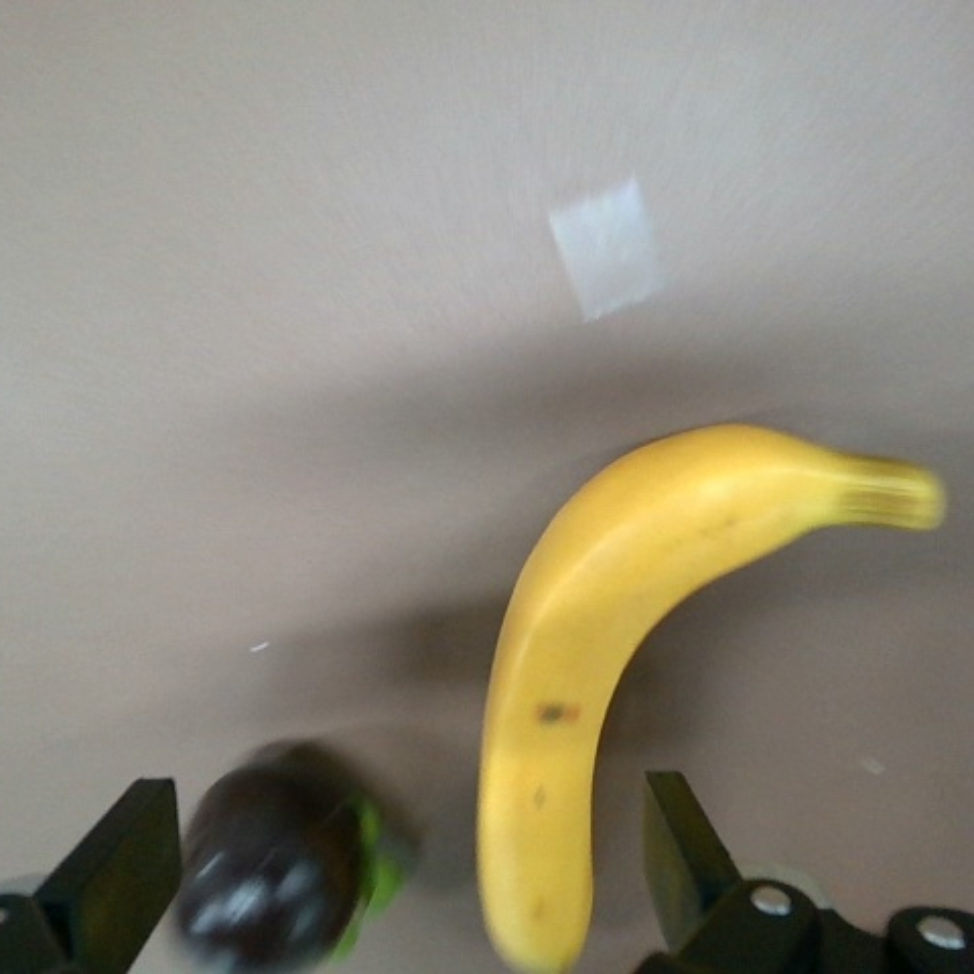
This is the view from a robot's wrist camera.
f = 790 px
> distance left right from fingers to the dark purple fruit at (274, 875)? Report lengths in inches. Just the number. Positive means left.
+1.7
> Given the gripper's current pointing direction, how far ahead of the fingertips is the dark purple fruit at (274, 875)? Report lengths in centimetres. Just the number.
5.3
